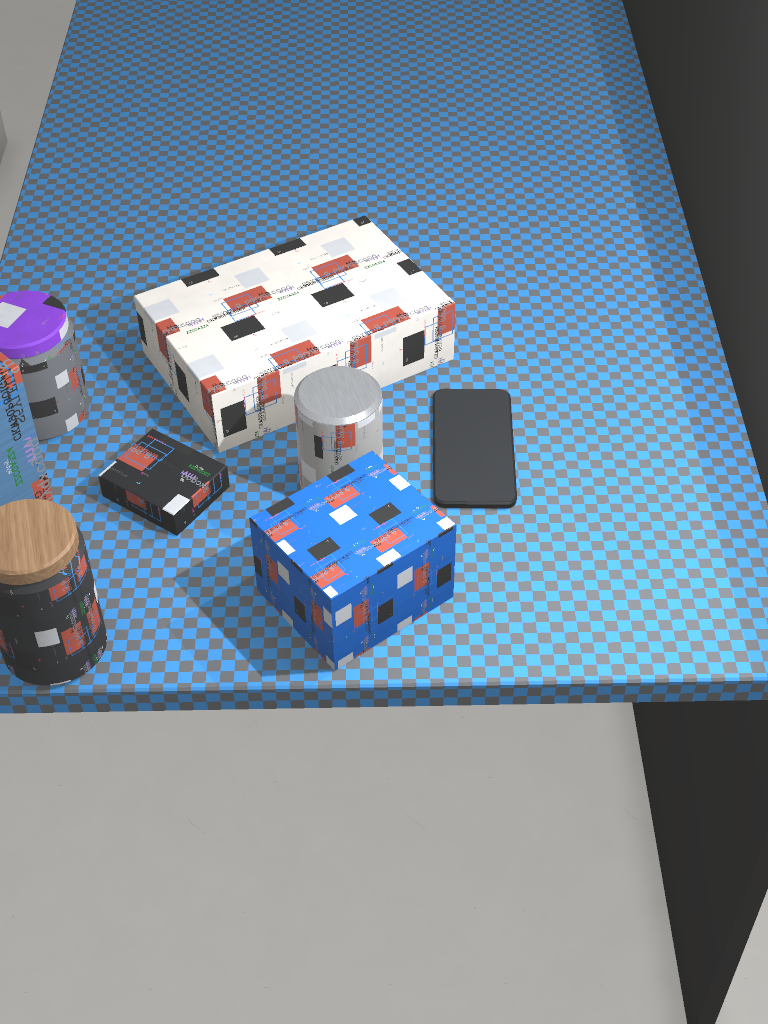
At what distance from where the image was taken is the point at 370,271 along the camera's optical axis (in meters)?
1.34

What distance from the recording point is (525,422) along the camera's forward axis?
1.29 meters

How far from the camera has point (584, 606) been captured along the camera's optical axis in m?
1.14

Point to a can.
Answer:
(336, 420)

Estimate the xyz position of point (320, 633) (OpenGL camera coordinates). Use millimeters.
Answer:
(-50, -95, -1082)

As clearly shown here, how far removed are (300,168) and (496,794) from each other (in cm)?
82.1

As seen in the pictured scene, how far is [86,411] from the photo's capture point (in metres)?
1.30

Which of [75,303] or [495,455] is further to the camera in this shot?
[75,303]

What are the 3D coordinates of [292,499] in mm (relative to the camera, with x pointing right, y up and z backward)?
(-73, 10, -1103)

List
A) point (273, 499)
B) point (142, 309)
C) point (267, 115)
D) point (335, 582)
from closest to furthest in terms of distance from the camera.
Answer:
point (335, 582), point (273, 499), point (142, 309), point (267, 115)

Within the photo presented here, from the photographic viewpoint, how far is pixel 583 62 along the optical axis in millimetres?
1758

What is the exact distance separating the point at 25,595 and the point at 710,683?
529 millimetres

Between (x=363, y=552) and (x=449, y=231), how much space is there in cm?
56.3

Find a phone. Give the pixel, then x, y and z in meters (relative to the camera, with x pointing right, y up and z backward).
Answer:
(473, 449), at (0.081, 0.057, -1.258)

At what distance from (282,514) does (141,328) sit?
344mm

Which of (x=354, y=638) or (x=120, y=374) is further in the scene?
(x=120, y=374)

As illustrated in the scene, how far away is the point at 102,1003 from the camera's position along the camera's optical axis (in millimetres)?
1600

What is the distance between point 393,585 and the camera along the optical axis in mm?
1077

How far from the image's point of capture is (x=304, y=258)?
135.7 cm
